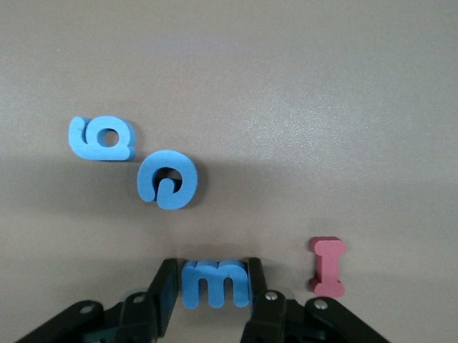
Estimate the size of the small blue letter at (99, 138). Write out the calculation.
Physical span ≈ 3.4 cm
Edge pixels: (69, 138), (135, 138)
Span in pixels = 135 - 69 = 66 px
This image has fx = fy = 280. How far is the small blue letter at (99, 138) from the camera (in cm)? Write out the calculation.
Distance = focal length × physical span / span in pixels = 280 × 3.4 / 66 = 14.4 cm
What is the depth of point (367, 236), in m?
0.15
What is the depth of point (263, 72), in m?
0.15
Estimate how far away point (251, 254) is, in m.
0.15
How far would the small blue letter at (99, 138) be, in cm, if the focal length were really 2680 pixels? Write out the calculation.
Distance = focal length × physical span / span in pixels = 2680 × 3.4 / 66 = 138.1 cm
